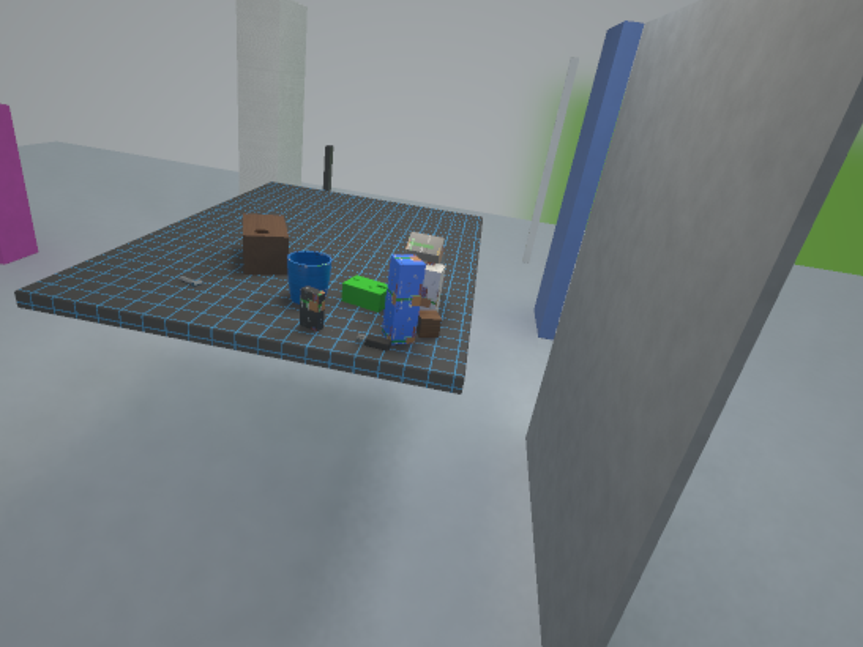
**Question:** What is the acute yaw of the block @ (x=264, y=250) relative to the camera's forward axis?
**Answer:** About 22 degrees

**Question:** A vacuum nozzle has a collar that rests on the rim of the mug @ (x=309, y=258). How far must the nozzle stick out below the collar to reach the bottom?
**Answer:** About 67 mm

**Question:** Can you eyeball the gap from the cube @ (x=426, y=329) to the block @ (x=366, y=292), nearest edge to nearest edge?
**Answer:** About 75 mm

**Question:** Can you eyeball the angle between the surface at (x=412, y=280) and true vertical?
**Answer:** About 0 degrees

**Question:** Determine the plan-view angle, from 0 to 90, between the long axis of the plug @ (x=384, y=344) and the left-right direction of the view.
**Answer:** About 14 degrees

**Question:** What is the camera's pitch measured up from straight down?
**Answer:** About 65 degrees

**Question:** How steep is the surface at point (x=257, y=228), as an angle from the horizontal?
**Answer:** About 2 degrees

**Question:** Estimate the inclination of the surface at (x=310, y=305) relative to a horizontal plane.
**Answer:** About 90 degrees

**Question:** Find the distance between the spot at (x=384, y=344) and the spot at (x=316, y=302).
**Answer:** About 121 mm

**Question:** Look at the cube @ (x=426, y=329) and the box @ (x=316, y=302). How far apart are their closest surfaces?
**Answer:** About 149 mm

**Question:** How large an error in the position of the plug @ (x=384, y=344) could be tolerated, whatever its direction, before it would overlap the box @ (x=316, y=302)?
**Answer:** About 62 mm

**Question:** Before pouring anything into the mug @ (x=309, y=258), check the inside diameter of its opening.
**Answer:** About 68 mm

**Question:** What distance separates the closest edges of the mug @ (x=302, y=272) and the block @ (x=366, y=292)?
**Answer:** About 23 mm

